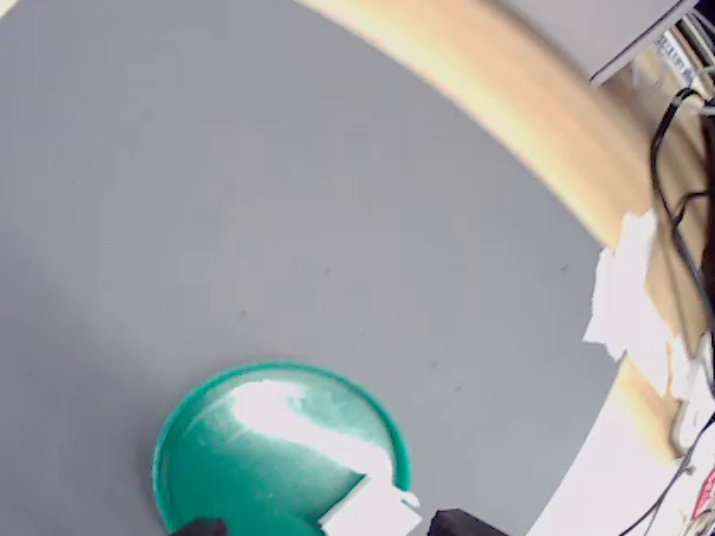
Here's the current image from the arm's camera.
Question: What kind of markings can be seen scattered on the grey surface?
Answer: The grey surface has a few small dark specks on it.

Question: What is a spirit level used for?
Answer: A spirit level is used to check whether a surface is perfectly horizontal or vertical.

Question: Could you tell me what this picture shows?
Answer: It shows a grey surface with a curved wooden edge, a shallow round green object with a small white block at its rim, and some cables and clutter off to the right.

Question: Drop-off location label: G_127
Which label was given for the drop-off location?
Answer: The drop-off location label is G_127.

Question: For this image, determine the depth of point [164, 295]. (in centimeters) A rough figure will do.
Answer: Approx. 15 centimeters

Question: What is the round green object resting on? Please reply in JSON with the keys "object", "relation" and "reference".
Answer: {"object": "round green object", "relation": "on", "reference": "grey surface"}

